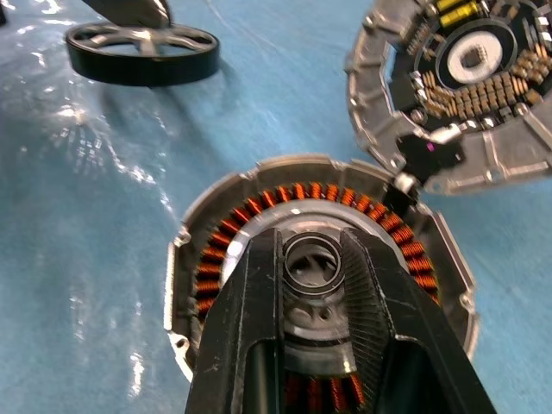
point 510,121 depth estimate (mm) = 106
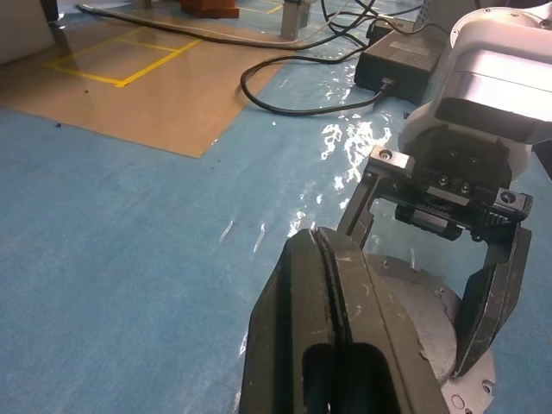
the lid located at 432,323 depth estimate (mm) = 147
